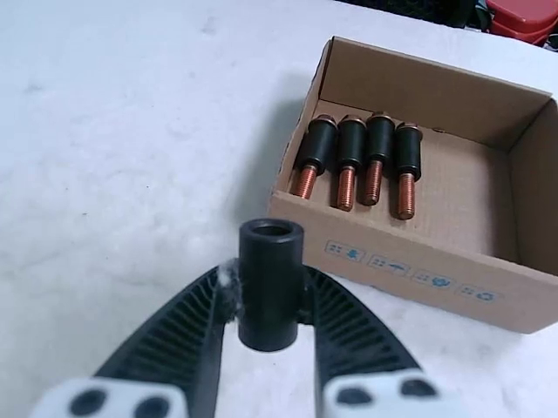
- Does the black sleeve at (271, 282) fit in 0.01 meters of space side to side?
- no
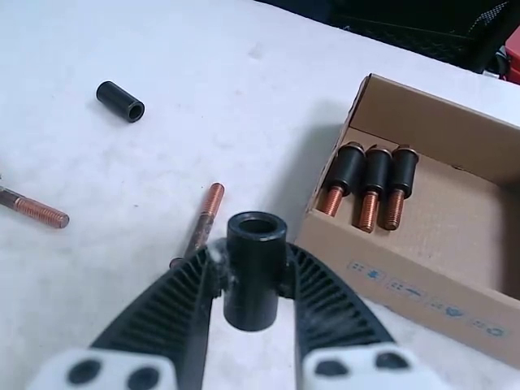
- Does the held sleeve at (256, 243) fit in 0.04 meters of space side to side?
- yes
